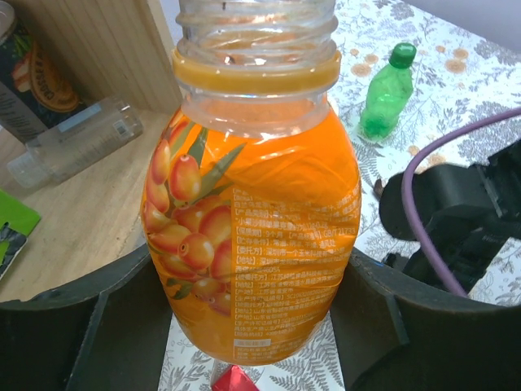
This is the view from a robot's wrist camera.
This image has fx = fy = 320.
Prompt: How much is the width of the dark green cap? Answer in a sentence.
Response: The dark green cap has a width of 3.0 cm.

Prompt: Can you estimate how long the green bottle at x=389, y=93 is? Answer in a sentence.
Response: End to end, the green bottle at x=389, y=93 spans about 16.5 cm.

